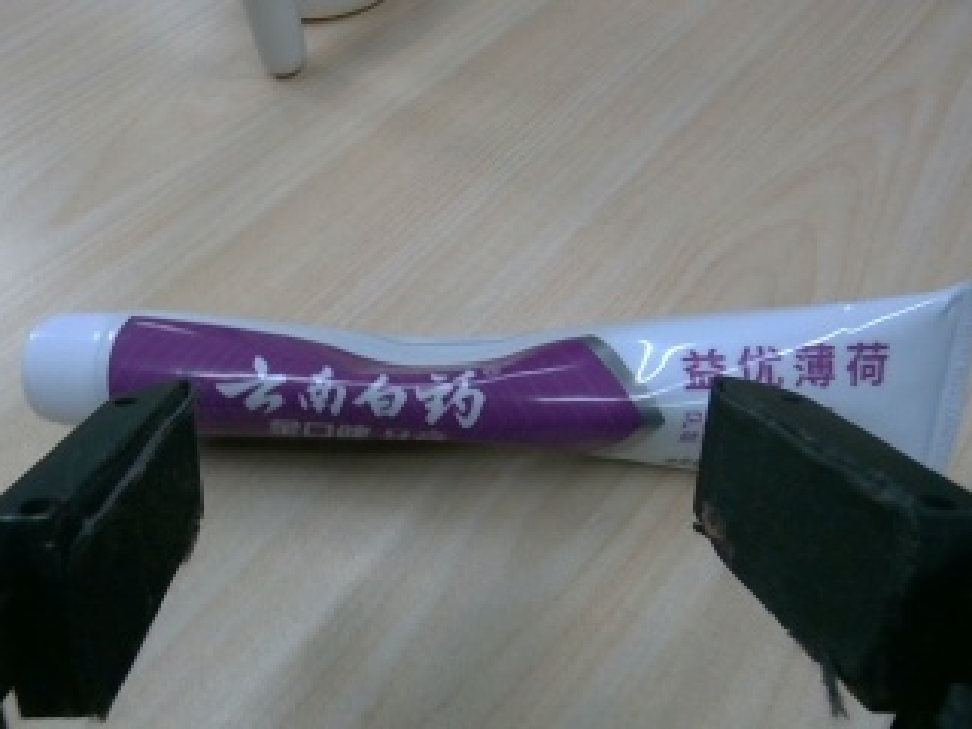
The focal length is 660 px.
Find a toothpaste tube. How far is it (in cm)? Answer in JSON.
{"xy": [593, 387], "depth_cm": 12.7}
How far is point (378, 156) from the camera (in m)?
0.21
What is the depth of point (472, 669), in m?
0.12
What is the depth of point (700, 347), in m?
0.13
